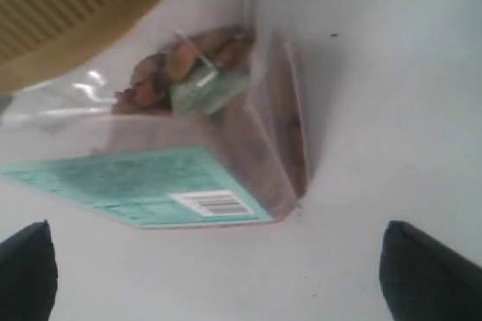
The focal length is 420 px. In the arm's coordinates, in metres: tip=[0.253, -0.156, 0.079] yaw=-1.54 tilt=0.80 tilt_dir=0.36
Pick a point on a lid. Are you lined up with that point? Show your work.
Lid: pixel (26, 15)
Where the gripper would land if lowered straight down: (274, 275)
Error right in the image: about -0.005 m
Error up in the image: about 0.025 m
Image right, in the arm's axes = (cos(yaw), sin(yaw)) = (cos(-1.54), sin(-1.54)) = (0.031, -1.000)
Image up, in the arm's axes = (-sin(yaw), cos(yaw)) = (1.000, 0.031)
Move = error right * image right + error up * image up = -0.005 * (0.031, -1.000) + 0.025 * (1.000, 0.031) = (0.025, 0.006) m
New position = tip + move = (0.253, -0.156) + (0.025, 0.006) = (0.278, -0.150) m
Length of the move = sqrt(0.025^2 + 0.006^2) = 0.026 m
Lined up (within 0.02 m)? 0.026 >= 0.02, so no
